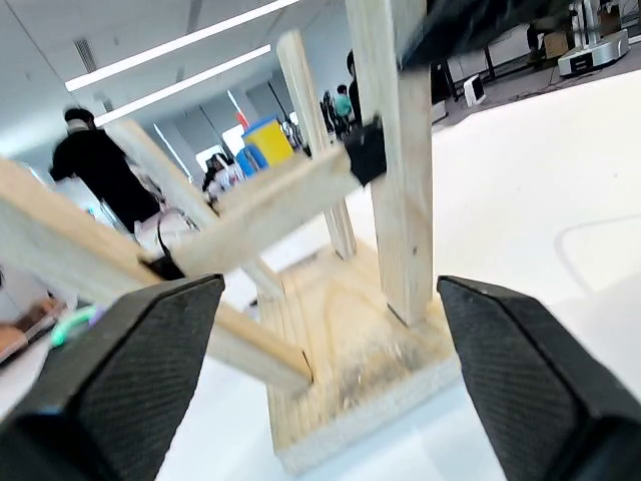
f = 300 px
So how much further back is the surface at (437, 381) than the surface at (56, 266), then? Answer in cm.
=> approx. 7.0 cm
Which one is less deep in the scene, the surface at (351, 182) or the surface at (45, 245)?
=> the surface at (45, 245)
Estimate how far from the lens the surface at (335, 452) is. Answer in cm.
=> approx. 17.3 cm
Depth comparison between the surface at (298, 197) and the surface at (580, 300): which is farther?
=> the surface at (580, 300)
Estimate, in the real 3D scene, the distance from the surface at (56, 266) to the surface at (335, 452). Answer in cm.
=> approx. 16.0 cm
Distance, the surface at (351, 182) to the surface at (580, 300)? Answer in cm.
=> approx. 16.1 cm
